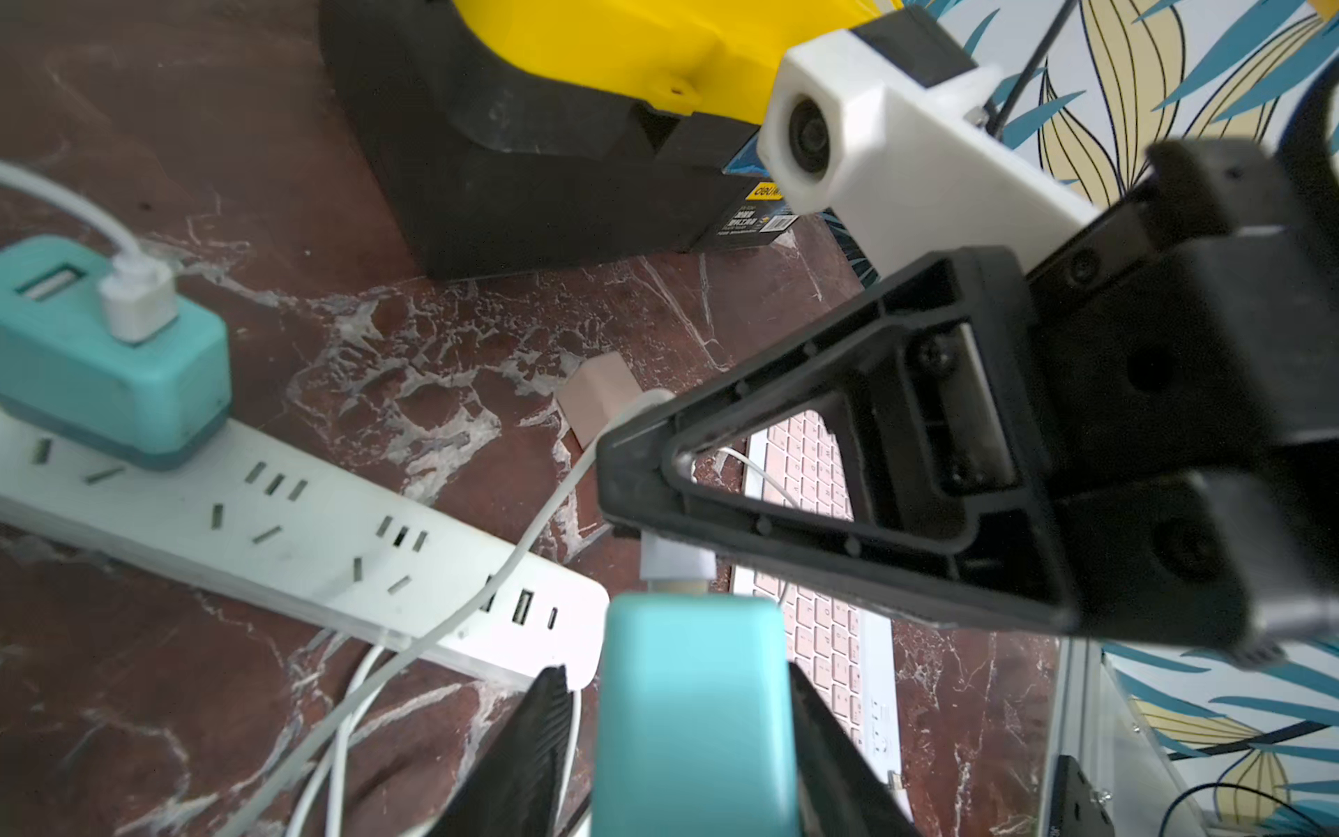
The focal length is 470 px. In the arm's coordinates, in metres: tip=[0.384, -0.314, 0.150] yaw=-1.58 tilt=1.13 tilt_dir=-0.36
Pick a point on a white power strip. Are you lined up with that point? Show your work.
White power strip: at (258, 524)
Spot straight below the gripper: (474, 699)
Error right in the picture ≈ -0.083 m
Error up in the picture ≈ 0.042 m
Picture right, in the arm's axes = (cos(yaw), sin(yaw)) = (cos(-1.58), sin(-1.58)) = (-0.009, -1.000)
Picture up, in the arm's axes = (-sin(yaw), cos(yaw)) = (1.000, -0.009)
Move = error right × picture right + error up × picture up = -0.083 × (-0.009, -1.000) + 0.042 × (1.000, -0.009) = (0.043, 0.083) m
New position = tip + move = (0.384, -0.314) + (0.043, 0.083) = (0.427, -0.231) m
Distance to move = √(0.043² + 0.083²) = 0.093 m
Lined up (within 0.02 m)? 0.093 ≥ 0.02, so no
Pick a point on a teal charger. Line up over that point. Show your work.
Teal charger: at (141, 402)
Spot straight below the gripper: (474, 699)
Error right in the picture ≈ -0.111 m
Error up in the picture ≈ 0.056 m
Picture right, in the arm's axes = (cos(yaw), sin(yaw)) = (cos(-1.58), sin(-1.58)) = (-0.009, -1.000)
Picture up, in the arm's axes = (-sin(yaw), cos(yaw)) = (1.000, -0.009)
Move = error right × picture right + error up × picture up = -0.111 × (-0.009, -1.000) + 0.056 × (1.000, -0.009) = (0.057, 0.110) m
New position = tip + move = (0.384, -0.314) + (0.057, 0.110) = (0.441, -0.204) m
Distance to move = √(0.057² + 0.110²) = 0.124 m
Lined up before the move (within 0.02 m)? 0.124 ≥ 0.02, so no
